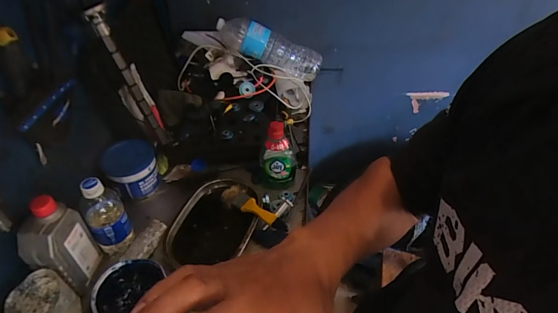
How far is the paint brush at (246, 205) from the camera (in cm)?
67.0
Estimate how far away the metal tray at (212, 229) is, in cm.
66.2
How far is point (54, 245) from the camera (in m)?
0.501
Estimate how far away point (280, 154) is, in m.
0.672
